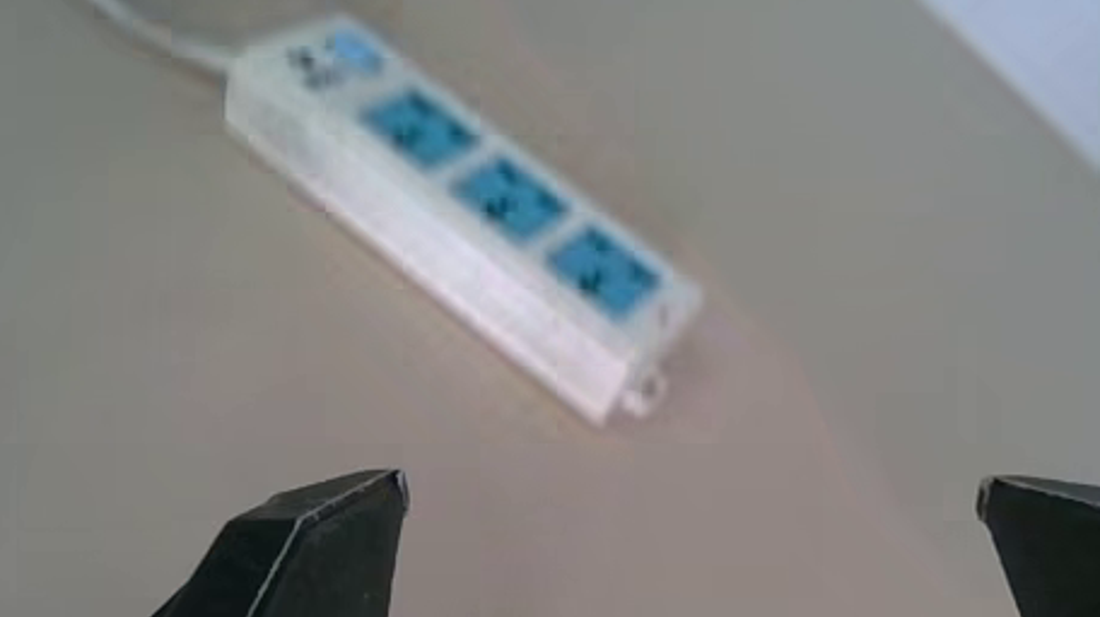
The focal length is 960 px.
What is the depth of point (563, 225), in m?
0.308
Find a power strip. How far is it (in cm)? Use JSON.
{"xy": [406, 165], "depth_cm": 29.2}
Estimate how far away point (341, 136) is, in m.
0.290
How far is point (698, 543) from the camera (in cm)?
29.3
